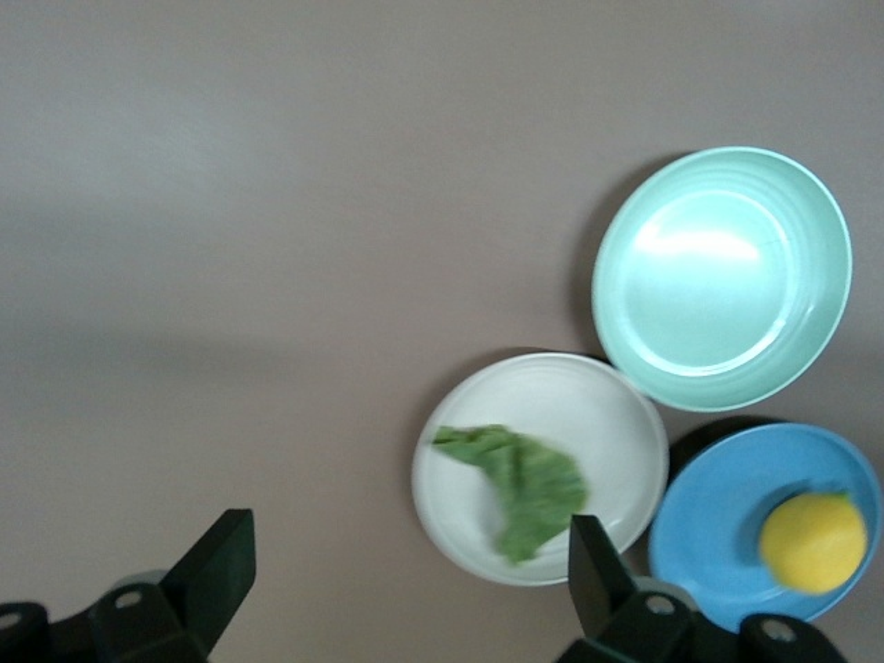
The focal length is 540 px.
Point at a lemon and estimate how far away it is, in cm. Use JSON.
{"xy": [815, 540], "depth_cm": 41.5}
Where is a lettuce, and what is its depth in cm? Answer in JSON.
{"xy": [518, 485], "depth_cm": 42.9}
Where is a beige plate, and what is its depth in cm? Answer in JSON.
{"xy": [613, 428], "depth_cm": 43.2}
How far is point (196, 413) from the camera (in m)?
0.419
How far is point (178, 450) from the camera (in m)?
0.425
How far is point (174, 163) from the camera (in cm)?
37.9
